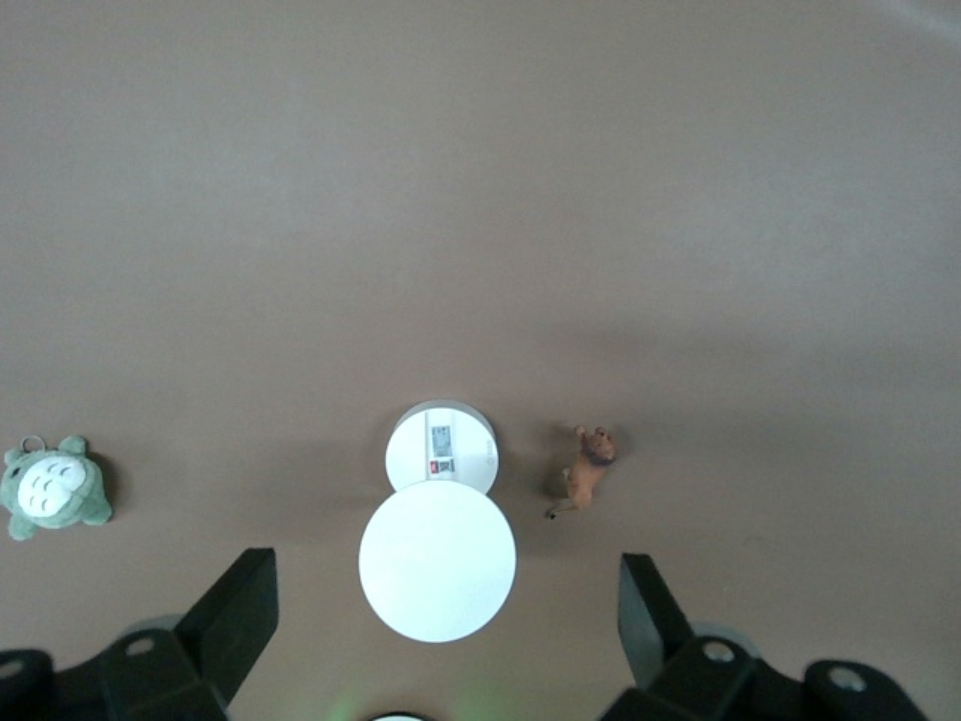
Is the brown plush leftward or rightward of the gripper?
Right
Approach-axis distance from fingertips to the brown plush, please.
407 millimetres
